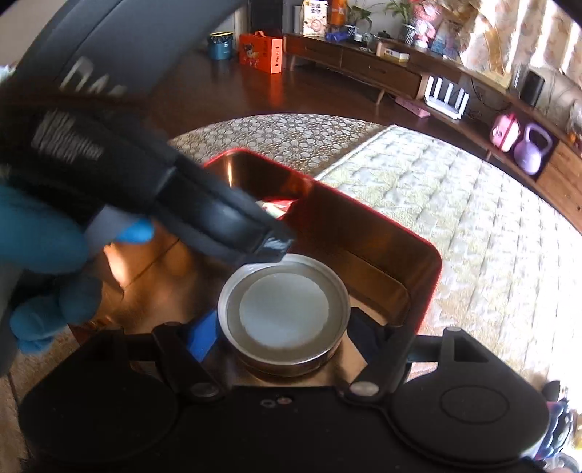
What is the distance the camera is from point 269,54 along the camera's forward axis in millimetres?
1683

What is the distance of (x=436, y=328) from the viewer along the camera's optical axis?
184 millimetres

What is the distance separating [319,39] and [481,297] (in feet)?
6.418

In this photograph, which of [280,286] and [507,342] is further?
[507,342]

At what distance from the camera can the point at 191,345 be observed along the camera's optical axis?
3.87 inches

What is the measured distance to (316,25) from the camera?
150.0cm

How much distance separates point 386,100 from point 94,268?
1.922 metres

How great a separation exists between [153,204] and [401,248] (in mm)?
154

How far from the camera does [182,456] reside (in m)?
0.036

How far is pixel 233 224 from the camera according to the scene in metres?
0.074

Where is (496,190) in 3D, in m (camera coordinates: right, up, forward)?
(0.302, 0.084, 0.296)

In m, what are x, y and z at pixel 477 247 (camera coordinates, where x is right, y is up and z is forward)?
(0.202, 0.001, 0.233)

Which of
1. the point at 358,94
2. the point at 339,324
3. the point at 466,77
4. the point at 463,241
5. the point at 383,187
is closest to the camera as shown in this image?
the point at 339,324

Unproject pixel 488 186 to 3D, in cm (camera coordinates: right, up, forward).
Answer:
(28.8, 8.8, 29.9)

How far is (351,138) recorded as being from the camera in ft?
1.140

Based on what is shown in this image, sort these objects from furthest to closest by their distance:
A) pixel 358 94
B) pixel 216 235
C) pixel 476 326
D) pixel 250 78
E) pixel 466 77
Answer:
pixel 250 78 > pixel 358 94 > pixel 466 77 > pixel 476 326 > pixel 216 235

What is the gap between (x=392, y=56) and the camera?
4.027 ft

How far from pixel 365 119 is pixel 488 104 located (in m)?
0.845

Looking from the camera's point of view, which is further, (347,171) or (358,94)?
(358,94)

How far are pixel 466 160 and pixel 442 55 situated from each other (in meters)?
1.471

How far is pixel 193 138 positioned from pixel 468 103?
1.727 meters

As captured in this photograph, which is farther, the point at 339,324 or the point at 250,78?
the point at 250,78

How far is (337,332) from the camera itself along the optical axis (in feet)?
0.414
